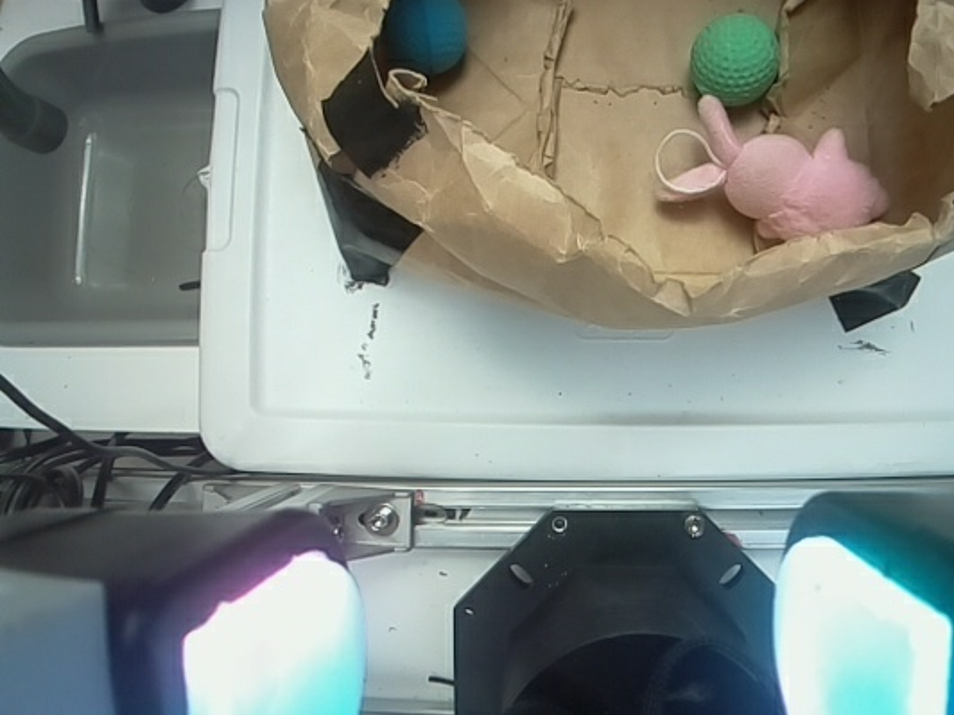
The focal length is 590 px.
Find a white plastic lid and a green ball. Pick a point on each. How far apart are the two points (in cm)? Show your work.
White plastic lid: pixel (610, 384), depth ≈ 28.6 cm
Green ball: pixel (737, 58), depth ≈ 26.2 cm
Difference in the image plane ≈ 15.9 cm
Depth difference = 28.6 − 26.2 = 2.4 cm
Straight-line distance = √(difference in the image plane² + depth difference²) = √(15.9² + 2.4²) = 16.1 cm
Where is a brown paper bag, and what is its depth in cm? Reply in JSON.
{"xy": [540, 206], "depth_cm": 17.0}
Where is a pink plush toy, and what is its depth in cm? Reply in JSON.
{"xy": [788, 180], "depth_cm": 26.1}
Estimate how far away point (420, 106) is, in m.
0.17
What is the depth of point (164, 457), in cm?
30.8
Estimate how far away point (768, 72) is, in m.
0.26
